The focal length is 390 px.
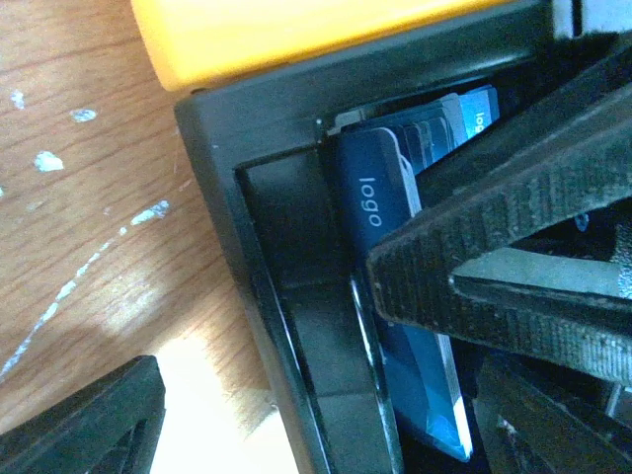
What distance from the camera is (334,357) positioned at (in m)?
0.093

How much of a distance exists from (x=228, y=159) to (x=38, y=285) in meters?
0.052

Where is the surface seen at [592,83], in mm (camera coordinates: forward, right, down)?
(83, 61, -34)

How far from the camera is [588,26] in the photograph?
0.074 metres

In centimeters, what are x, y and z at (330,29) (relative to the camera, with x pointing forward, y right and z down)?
(6.7, 0.3, -3.7)

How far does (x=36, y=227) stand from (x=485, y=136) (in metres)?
0.103

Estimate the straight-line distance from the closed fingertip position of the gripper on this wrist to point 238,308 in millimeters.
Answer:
36

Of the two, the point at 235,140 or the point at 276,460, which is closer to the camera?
the point at 235,140

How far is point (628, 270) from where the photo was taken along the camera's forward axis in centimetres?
9.5

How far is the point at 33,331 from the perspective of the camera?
84mm

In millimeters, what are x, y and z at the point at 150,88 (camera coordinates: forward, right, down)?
(98, -42, -38)

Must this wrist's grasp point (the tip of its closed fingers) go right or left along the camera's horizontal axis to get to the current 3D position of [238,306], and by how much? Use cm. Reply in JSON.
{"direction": "left", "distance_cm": 2.4}

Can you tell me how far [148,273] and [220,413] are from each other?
49mm

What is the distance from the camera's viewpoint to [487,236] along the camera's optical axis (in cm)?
6.3

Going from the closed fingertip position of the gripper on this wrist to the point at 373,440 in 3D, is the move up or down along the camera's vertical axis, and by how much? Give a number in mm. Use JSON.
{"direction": "down", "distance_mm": 18}

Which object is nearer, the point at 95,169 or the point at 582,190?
the point at 582,190

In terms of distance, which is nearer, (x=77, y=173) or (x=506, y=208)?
(x=506, y=208)

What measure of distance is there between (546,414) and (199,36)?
94mm

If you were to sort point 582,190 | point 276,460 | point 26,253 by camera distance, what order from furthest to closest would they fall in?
point 276,460, point 26,253, point 582,190

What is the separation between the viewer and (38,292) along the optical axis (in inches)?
3.32

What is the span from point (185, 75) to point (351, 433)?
0.306ft

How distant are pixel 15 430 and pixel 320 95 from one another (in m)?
0.075

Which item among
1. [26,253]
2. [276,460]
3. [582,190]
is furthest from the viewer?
[276,460]

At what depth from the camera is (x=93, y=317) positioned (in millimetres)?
92

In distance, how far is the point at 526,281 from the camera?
0.098m

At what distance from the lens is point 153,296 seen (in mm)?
101

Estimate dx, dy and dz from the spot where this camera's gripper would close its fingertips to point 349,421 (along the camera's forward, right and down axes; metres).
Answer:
(0.005, 0.008, 0.013)
